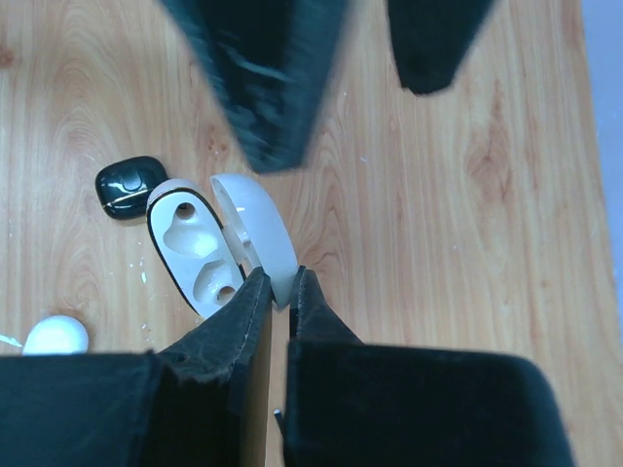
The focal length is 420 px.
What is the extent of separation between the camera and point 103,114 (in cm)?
32.6

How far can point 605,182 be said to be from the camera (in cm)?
48.0

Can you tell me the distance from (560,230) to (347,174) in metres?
0.250

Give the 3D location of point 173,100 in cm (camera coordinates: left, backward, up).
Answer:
(11.6, -34.4, 11.1)

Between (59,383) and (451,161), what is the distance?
431mm

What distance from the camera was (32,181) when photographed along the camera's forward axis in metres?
0.306

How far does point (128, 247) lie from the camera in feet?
1.060

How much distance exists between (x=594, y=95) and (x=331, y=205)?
351 millimetres

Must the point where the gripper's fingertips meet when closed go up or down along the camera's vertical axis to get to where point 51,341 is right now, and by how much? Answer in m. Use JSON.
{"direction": "down", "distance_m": 0.058}

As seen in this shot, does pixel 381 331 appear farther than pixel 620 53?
No

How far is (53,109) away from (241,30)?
0.321 meters

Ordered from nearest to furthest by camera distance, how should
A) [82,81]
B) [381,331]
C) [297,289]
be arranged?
[297,289] → [82,81] → [381,331]

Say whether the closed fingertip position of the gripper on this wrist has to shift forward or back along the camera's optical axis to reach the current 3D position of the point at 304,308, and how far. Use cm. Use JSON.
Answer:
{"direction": "back", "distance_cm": 4.6}

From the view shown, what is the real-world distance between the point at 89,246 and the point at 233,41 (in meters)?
0.297

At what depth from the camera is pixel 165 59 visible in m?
0.345

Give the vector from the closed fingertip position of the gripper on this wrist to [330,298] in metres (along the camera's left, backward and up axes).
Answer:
(-0.029, -0.223, -0.040)

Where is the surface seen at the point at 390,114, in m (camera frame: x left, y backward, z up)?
(-0.076, -0.407, 0.115)

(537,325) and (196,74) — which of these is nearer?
(196,74)

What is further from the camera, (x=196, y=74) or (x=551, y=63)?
(x=551, y=63)

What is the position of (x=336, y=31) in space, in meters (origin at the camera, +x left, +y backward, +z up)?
(-0.004, -0.061, 0.030)

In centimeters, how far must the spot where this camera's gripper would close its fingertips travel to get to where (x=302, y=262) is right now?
21.7

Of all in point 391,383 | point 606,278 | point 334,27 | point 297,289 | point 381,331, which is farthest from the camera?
point 606,278

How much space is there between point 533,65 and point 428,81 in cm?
43.1

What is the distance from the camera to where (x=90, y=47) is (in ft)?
1.074

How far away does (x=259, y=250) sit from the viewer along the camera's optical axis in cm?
13.0

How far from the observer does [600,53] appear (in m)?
0.481

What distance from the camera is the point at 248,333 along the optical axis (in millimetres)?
89
